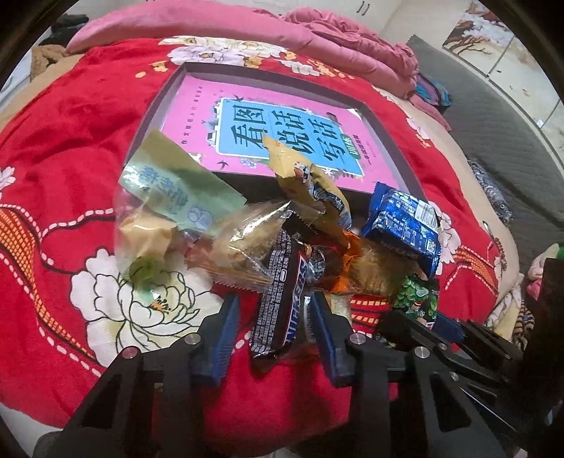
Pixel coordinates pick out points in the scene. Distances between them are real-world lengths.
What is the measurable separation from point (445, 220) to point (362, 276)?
205 mm

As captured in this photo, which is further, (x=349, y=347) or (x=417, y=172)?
(x=417, y=172)

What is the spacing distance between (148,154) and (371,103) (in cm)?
45.4

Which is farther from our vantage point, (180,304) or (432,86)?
(432,86)

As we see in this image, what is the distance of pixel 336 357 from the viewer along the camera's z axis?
7.0 centimetres

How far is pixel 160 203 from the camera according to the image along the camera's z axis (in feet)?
0.357

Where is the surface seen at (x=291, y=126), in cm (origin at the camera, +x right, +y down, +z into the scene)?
(1.7, -13.8, 23.4)

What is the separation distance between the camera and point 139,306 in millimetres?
104

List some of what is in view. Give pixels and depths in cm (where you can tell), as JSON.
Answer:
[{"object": "green-labelled bag", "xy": [165, 211], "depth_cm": 11.3}, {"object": "red floral bedspread", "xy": [71, 169]}]

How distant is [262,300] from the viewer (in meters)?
0.112

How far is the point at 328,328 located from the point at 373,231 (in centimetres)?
8.4

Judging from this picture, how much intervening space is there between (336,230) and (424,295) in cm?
8.2

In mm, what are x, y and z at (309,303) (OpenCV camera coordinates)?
(18, 34, 116)

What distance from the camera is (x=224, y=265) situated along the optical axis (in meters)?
0.110

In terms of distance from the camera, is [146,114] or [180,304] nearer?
[180,304]

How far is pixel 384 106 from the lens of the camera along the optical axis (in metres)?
0.401

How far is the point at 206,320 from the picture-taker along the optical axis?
0.298ft

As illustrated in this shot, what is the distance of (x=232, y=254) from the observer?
0.109m
